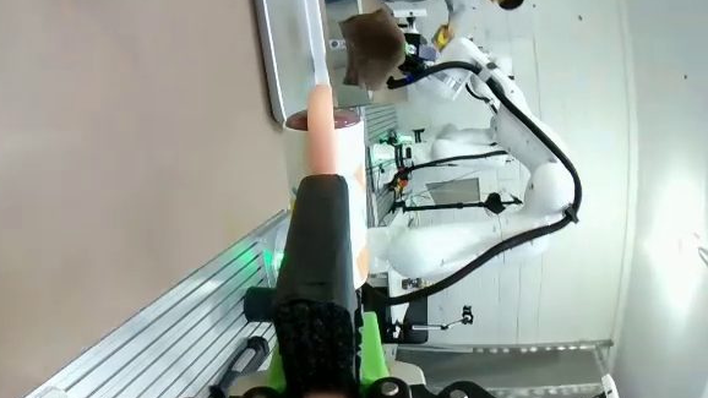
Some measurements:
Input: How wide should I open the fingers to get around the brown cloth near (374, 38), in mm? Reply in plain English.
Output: The brown cloth near (374, 38) is roughly 109 mm across.
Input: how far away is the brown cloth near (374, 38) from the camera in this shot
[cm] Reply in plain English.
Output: The distance from the camera to the brown cloth near (374, 38) is 79.3 cm.
